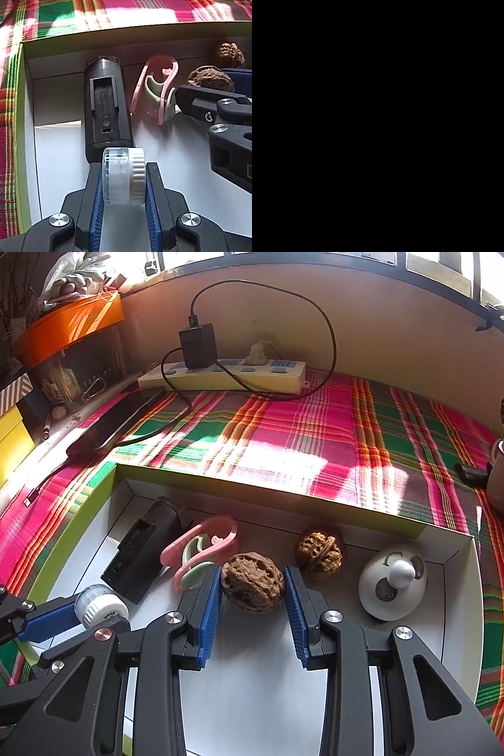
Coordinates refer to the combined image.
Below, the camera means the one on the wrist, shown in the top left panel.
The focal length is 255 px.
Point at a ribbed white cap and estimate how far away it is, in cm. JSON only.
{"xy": [124, 175], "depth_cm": 10.6}
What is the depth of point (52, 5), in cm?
24.7
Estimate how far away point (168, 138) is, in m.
0.15
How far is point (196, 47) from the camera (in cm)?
18.7
